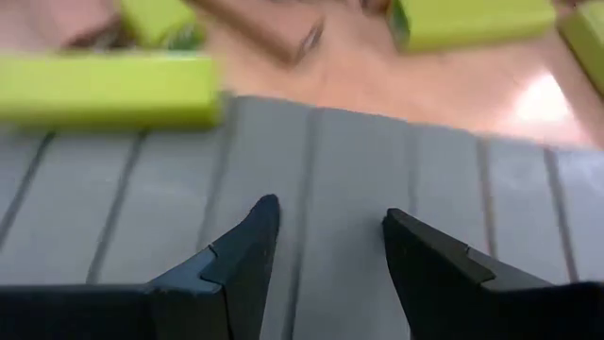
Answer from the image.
d_depth(the point at column 591, row 48, the point at column 42, row 91) ... 39 millimetres.
closest to lens, the point at column 237, row 110 or the point at column 392, row 266 ... The point at column 392, row 266.
distance camera to the point at column 327, row 246 ... 109 millimetres.
depth to the point at column 411, row 207 ... 116 millimetres.
the point at column 383, row 232 distance from viewpoint ... 107 millimetres.
